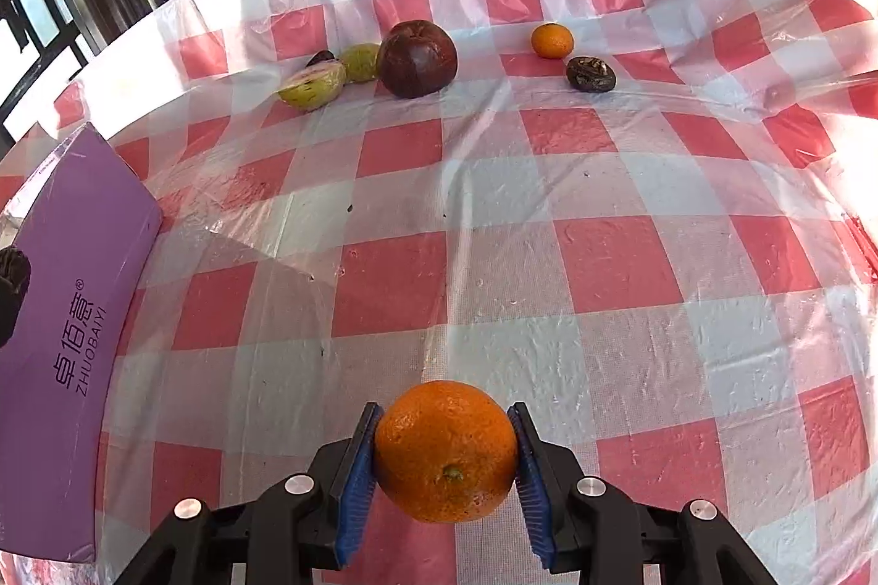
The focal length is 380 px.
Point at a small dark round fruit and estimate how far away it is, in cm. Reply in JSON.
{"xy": [417, 54], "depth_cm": 22.8}
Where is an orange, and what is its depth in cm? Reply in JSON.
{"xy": [444, 441], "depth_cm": 9.2}
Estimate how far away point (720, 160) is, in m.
0.197
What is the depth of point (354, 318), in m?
0.178
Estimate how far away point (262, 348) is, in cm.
17.9
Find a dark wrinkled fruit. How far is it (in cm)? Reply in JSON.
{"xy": [589, 74], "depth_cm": 23.0}
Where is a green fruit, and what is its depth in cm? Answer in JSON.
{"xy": [359, 57], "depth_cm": 28.2}
